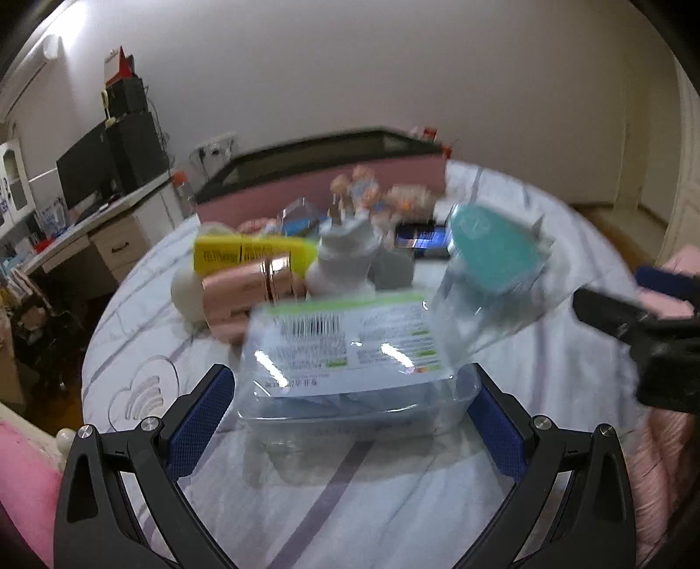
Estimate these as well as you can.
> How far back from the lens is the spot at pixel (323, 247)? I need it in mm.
That's 148 mm.
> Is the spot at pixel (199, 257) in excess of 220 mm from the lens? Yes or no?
No.
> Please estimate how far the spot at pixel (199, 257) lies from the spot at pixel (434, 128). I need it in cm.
Estimated: 153.2 cm.
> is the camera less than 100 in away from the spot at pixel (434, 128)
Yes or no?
Yes.
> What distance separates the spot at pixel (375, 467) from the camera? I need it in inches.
The spot at pixel (375, 467) sits about 3.4 in away.
